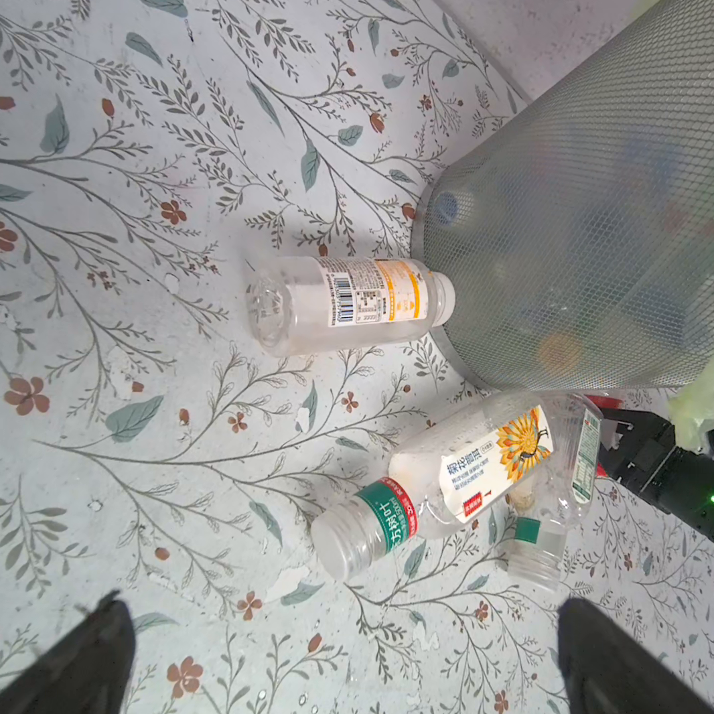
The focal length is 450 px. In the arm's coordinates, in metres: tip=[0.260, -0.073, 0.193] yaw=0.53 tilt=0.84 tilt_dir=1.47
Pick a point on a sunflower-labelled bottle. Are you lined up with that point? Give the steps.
Sunflower-labelled bottle: at (453, 467)
Where the gripper would land, going straight down: (158, 521)
Gap right in the image ≈ 0.172 m
Gap up in the image ≈ 0.024 m
Image right, in the arm's axes = (cos(yaw), sin(yaw)) = (cos(0.53), sin(0.53)) = (0.863, 0.506)
Image up, in the arm's axes = (-sin(yaw), cos(yaw)) = (-0.506, 0.863)
Move = gap right × image right + gap up × image up = 0.172 × (0.863, 0.506) + 0.024 × (-0.506, 0.863) = (0.136, 0.108) m
Goal = tip + move = (0.260, -0.073) + (0.136, 0.108) = (0.396, 0.035) m
Length of the move = √(0.136² + 0.108²) = 0.174 m
Lined up (within 0.02 m)? 0.174 ≥ 0.02, so no
